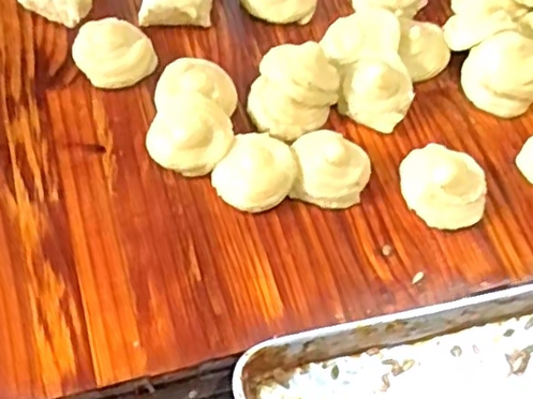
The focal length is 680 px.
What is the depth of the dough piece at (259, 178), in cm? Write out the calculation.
Edge pixels: (211, 173), (298, 173)
Actual span ≈ 8.3 cm
Apparent span = 298 - 211 = 87 px
Distance = focal length × actual span / apparent span = 680 × 8.3 / 87 = 64.9 cm
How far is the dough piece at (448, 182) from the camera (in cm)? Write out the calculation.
Edge pixels: (400, 186), (487, 186)
Actual span ≈ 8.4 cm
Apparent span = 487 - 400 = 87 px
Distance = focal length × actual span / apparent span = 680 × 8.4 / 87 = 65.7 cm
